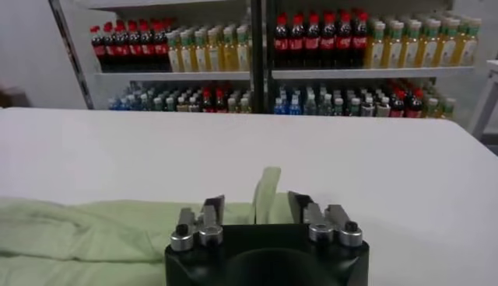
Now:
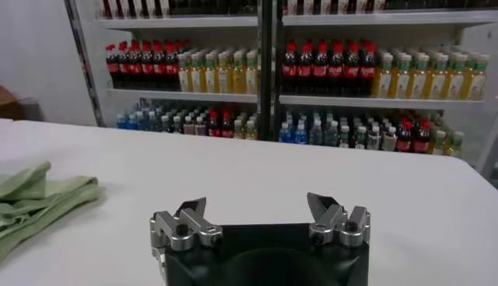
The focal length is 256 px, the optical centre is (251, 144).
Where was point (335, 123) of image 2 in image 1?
[329, 97]
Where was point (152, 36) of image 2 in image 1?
[138, 15]
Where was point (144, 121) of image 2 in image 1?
[136, 105]
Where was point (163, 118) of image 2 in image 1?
[155, 100]
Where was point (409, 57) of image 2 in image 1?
[402, 24]
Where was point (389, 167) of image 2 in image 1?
[382, 133]
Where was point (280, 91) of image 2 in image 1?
[273, 66]
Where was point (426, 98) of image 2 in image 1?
[419, 66]
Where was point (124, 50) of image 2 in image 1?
[110, 31]
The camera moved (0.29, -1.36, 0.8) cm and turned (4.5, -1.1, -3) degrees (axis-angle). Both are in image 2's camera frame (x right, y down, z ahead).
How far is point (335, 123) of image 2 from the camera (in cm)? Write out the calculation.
Match in image 1: (329, 97)
Lens distortion: small
With the camera's turn undone = (329, 97) rotated by (-4.5, 1.1, 3) degrees = (335, 122)
Disparity in y = 122 - 123 = -1 px, too small to triangulate
Depth by eye: about 126.6 cm
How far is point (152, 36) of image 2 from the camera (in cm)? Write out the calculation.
Match in image 1: (138, 15)
Lens distortion: small
With the camera's turn undone = (138, 15) rotated by (-4.5, 1.1, 3) degrees = (154, 35)
Disparity in x = 154 - 152 = 2 px, too small to triangulate
Depth by eye: about 158.6 cm
